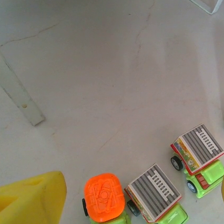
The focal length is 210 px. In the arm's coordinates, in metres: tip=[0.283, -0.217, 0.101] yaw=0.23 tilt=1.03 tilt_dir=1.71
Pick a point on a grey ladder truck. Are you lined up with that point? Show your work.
Grey ladder truck: at (155, 193)
Going straight down, the gripper lands at: (132, 199)
Gap right in the image ≈ 0.015 m
Gap up in the image ≈ 0.004 m
Image right, in the arm's axes = (cos(yaw), sin(yaw)) = (cos(0.23), sin(0.23)) = (0.974, 0.228)
Image up, in the arm's axes = (-sin(yaw), cos(yaw)) = (-0.228, 0.974)
Move = gap right × image right + gap up × image up = 0.015 × (0.974, 0.228) + 0.004 × (-0.228, 0.974) = (0.014, 0.007) m
New position = tip + move = (0.283, -0.217) + (0.014, 0.007) = (0.297, -0.210) m
Length of the move = √(0.014² + 0.007²) = 0.016 m
Lined up (within 0.02 m)? 0.016 < 0.02, so yes
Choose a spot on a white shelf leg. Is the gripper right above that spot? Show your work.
White shelf leg: at (3, 75)
Going straight down, the gripper lands at: (132, 199)
Gap right in the image ≈ -0.086 m
Gap up in the image ≈ 0.063 m
Image right, in the arm's axes = (cos(yaw), sin(yaw)) = (cos(0.23), sin(0.23)) = (0.974, 0.228)
Image up, in the arm's axes = (-sin(yaw), cos(yaw)) = (-0.228, 0.974)
Move = gap right × image right + gap up × image up = -0.086 × (0.974, 0.228) + 0.063 × (-0.228, 0.974) = (-0.098, 0.042) m
New position = tip + move = (0.283, -0.217) + (-0.098, 0.042) = (0.185, -0.175) m
Length of the move = √((-0.098)² + 0.042²) = 0.107 m
Lined up (within 0.02 m)? 0.107 ≥ 0.02, so no
